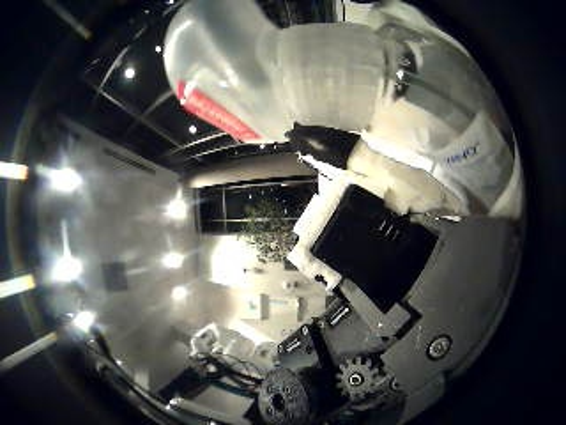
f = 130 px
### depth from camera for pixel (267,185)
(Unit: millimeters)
3980 mm

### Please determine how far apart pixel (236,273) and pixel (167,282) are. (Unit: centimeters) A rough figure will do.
203 cm

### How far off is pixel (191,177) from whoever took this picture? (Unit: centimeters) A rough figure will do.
331 cm

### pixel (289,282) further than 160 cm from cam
yes

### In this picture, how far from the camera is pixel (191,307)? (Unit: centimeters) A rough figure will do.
326 cm

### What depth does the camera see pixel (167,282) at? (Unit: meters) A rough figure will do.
2.68 m

